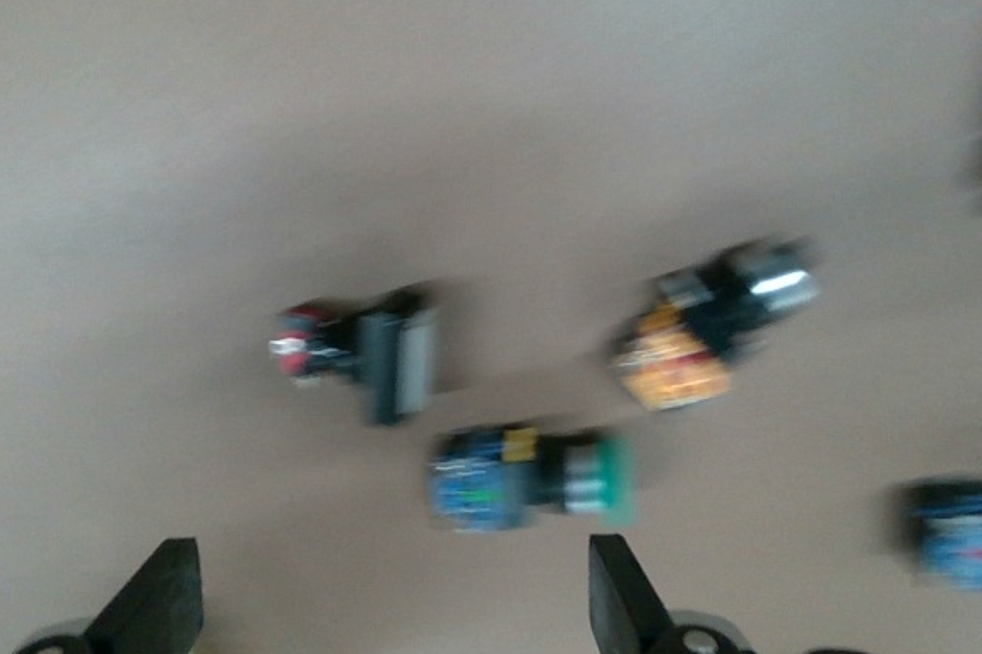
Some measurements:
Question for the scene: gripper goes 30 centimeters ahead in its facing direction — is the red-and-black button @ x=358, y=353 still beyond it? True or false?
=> false
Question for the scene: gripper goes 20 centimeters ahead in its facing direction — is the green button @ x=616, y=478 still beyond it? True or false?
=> false
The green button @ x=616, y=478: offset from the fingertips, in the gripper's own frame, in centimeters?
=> right 8.4 / down 2.2 / forward 10.1
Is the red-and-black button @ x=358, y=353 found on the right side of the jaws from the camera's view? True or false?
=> false
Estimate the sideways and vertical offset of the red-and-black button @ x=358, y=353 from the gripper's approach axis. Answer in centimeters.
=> left 2.1 / up 2.8
